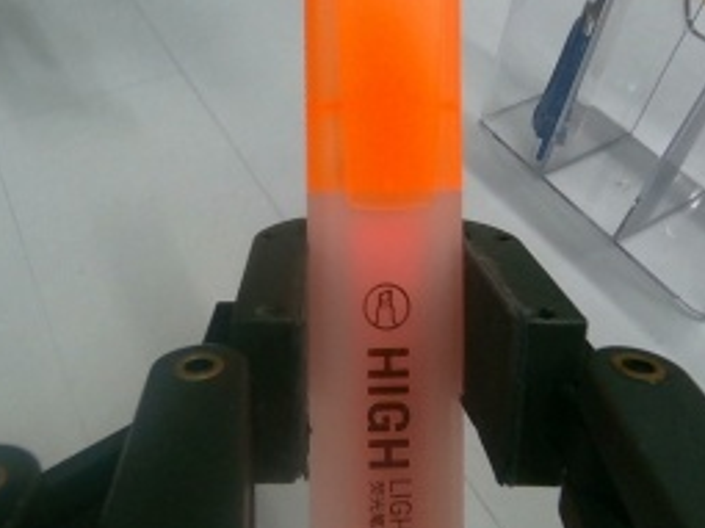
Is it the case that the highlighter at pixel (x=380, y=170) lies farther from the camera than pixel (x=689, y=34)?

no

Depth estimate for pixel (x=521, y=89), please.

24.4 centimeters

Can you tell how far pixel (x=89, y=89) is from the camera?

27.6 centimeters

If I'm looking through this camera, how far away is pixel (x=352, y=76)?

7.6 centimeters

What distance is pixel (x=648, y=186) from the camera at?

21.1 centimeters

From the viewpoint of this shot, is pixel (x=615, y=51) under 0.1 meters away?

no

